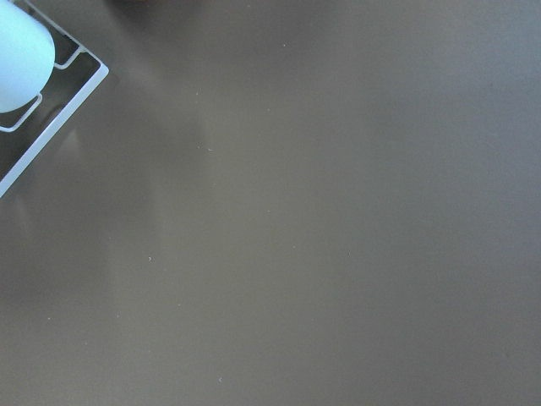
pixel (27, 184) depth estimate (cm) ... 34.3
pixel (180, 122) observed depth (cm) ... 34.7
camera range to pixel (101, 331) (cm) ... 33.8
